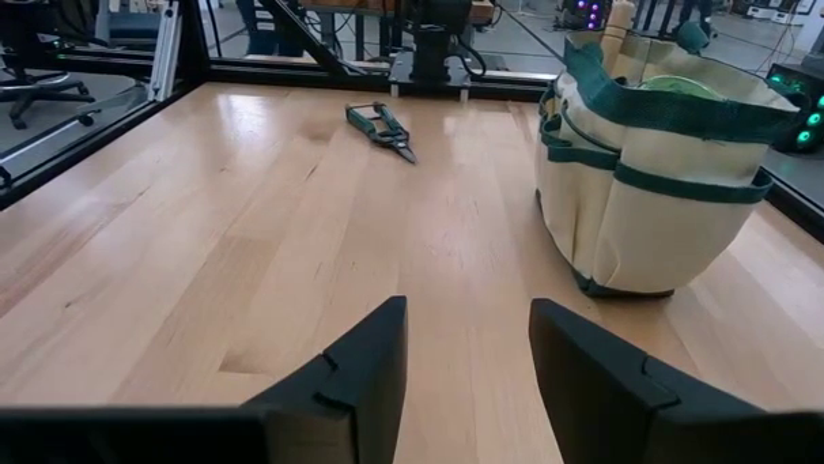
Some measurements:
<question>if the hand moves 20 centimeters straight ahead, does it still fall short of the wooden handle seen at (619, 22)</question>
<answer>Yes.</answer>
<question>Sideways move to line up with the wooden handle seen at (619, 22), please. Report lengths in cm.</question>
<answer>12.6 to the right</answer>
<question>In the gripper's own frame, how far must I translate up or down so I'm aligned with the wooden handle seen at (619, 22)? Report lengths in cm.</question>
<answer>9.6 up</answer>
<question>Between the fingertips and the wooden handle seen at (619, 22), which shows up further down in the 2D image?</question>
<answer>The fingertips.</answer>
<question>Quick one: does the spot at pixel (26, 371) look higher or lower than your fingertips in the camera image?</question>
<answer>Lower.</answer>
